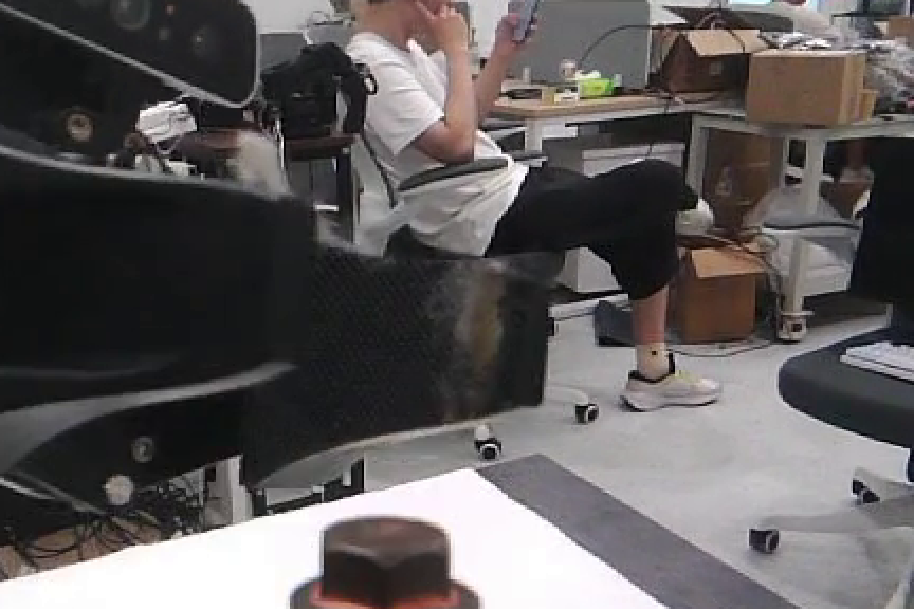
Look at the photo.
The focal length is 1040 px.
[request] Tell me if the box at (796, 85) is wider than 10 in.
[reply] no
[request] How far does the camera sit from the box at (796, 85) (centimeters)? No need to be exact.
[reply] 280 cm
